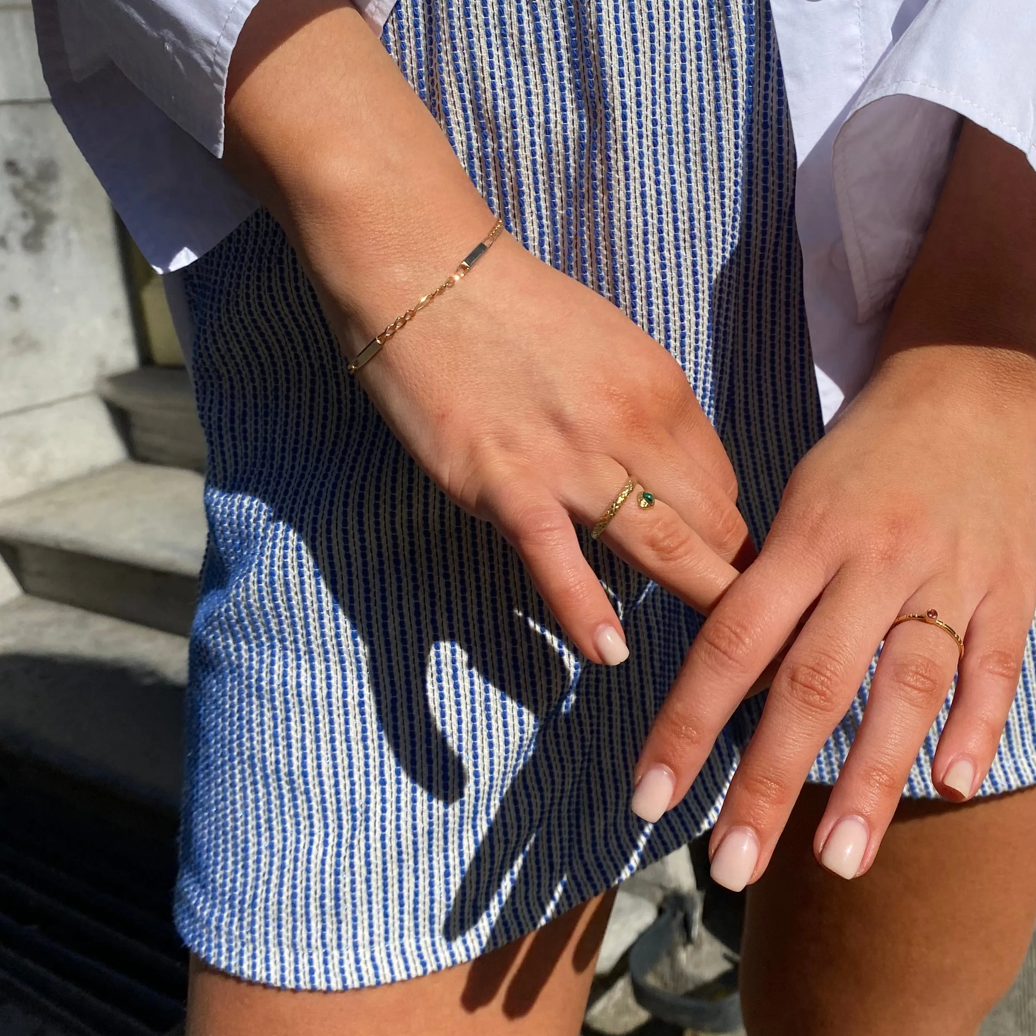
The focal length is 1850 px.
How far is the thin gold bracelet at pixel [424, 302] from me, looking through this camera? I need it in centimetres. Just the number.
47.9
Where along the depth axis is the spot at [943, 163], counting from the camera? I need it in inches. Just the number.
20.9
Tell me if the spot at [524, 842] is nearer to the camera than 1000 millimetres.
yes
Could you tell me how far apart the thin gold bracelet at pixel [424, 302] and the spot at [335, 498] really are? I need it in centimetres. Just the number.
9.4
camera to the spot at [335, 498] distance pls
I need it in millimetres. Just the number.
548
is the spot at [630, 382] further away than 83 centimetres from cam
no
